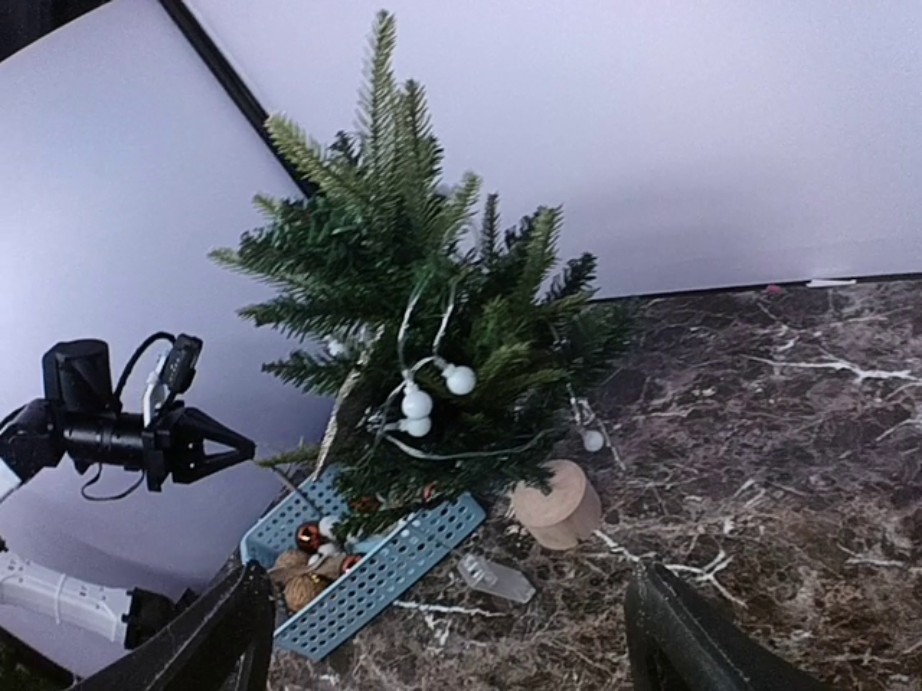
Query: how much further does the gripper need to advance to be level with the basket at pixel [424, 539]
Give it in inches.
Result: 11.5 in
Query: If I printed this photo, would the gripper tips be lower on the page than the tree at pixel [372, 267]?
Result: Yes
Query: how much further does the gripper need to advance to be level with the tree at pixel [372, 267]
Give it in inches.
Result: 8.1 in
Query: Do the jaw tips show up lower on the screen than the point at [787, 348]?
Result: Yes
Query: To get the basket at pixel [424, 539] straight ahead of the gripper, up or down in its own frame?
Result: Down
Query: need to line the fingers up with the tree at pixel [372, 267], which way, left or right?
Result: Left
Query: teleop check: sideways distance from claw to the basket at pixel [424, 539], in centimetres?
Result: Left: 2.6 cm
